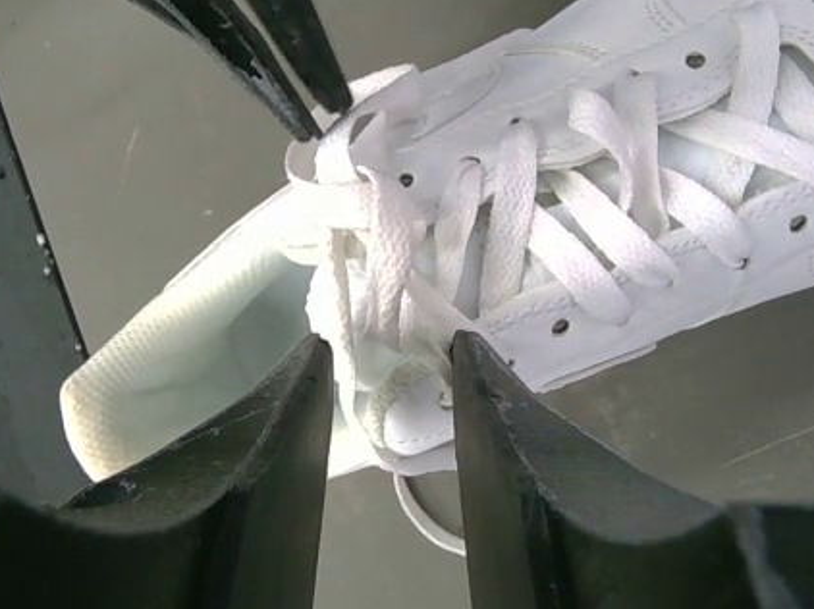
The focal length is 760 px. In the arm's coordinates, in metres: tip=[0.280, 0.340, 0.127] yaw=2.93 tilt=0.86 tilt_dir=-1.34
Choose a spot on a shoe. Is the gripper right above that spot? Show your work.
Shoe: at (782, 106)
Going straight down, the gripper lands at: (391, 349)
Gap right in the picture ≈ 0.067 m
Gap up in the picture ≈ 0.048 m
Picture right, in the arm's axes = (cos(yaw), sin(yaw)) = (cos(2.93), sin(2.93)) = (-0.978, 0.210)
Picture up, in the arm's axes = (-sin(yaw), cos(yaw)) = (-0.210, -0.978)
Move = gap right * picture right + gap up * picture up = 0.067 * (-0.978, 0.210) + 0.048 * (-0.210, -0.978) = (-0.076, -0.033) m
New position = tip + move = (0.280, 0.340) + (-0.076, -0.033) = (0.204, 0.307) m
Length of the move = sqrt((-0.076)^2 + (-0.033)^2) = 0.083 m
Lined up (within 0.02 m)? 0.083 >= 0.02, so no
